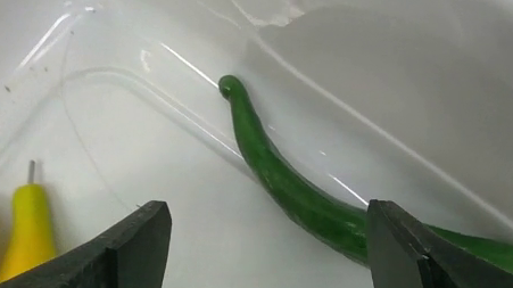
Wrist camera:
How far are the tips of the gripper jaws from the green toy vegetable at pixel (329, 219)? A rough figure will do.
Estimated at 57 millimeters.
